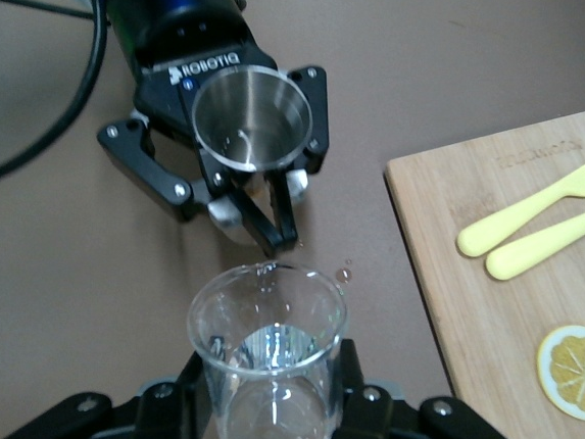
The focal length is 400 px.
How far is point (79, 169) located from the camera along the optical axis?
358mm

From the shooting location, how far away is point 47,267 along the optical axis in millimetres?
334

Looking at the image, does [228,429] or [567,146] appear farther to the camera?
[567,146]

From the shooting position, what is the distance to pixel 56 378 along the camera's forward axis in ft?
1.008

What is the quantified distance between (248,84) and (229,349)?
11.3cm

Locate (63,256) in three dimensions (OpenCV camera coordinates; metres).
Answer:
(-0.191, 0.031, 0.335)

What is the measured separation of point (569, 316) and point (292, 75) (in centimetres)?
24.6

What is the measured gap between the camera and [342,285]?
1.002ft

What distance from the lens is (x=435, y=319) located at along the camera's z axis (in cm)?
27.8

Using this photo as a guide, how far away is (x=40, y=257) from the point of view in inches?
13.27

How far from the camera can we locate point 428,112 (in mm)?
339

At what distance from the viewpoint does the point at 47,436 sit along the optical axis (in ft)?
0.324

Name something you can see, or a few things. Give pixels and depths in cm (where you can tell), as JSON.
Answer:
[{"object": "steel cup", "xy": [252, 116], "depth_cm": 18.6}, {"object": "clear glass", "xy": [267, 346]}]

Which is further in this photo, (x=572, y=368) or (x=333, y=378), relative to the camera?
(x=572, y=368)

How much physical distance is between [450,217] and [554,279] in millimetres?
83

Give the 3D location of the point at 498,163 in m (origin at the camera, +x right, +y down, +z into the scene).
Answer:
(0.161, -0.043, 0.302)

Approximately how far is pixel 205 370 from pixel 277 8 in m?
0.365

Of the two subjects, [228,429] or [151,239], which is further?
[151,239]
